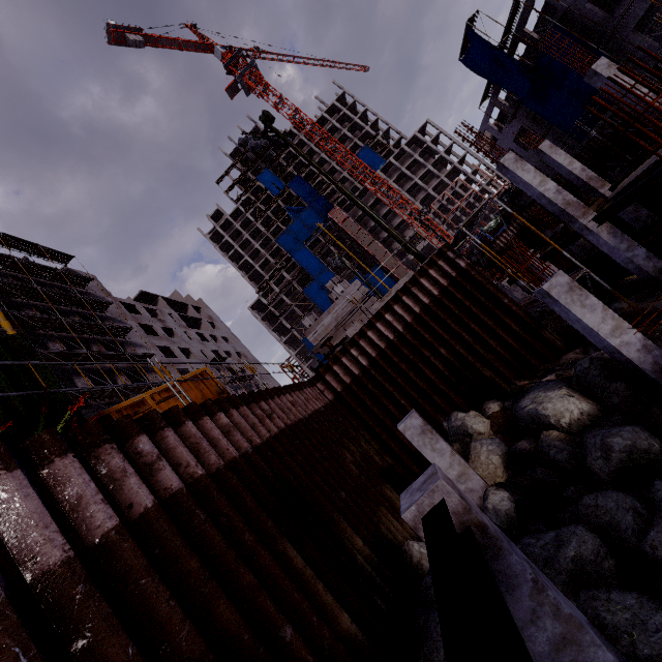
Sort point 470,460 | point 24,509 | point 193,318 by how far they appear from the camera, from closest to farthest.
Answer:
point 24,509 < point 470,460 < point 193,318

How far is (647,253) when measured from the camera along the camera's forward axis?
480 inches

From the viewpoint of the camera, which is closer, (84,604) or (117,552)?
(84,604)

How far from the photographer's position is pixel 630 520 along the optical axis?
5387 mm

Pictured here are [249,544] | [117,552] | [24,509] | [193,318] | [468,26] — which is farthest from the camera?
[193,318]

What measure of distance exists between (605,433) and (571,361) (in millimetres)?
4844

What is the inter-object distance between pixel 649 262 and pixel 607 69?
7875 mm

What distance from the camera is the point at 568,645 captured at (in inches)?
126

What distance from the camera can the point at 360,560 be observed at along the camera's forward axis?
5992mm

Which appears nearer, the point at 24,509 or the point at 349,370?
the point at 24,509

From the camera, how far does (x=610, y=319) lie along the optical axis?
7.81 m

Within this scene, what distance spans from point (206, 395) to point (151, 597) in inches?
245

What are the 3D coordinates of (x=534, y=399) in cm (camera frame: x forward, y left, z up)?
(948, -582, -197)

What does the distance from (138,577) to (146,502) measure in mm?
773

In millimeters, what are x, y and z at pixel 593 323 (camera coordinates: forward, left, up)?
(7871, -6235, 184)

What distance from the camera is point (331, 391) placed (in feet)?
45.0

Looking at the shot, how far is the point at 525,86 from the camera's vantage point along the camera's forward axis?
3150cm

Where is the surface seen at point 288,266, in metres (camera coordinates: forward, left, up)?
(78.81, 10.22, 15.39)

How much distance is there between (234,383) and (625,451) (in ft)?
154

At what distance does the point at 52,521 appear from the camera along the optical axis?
2795 mm

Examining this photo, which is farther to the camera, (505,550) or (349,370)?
(349,370)

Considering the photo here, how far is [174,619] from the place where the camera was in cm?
293

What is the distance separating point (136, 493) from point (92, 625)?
1.26 m
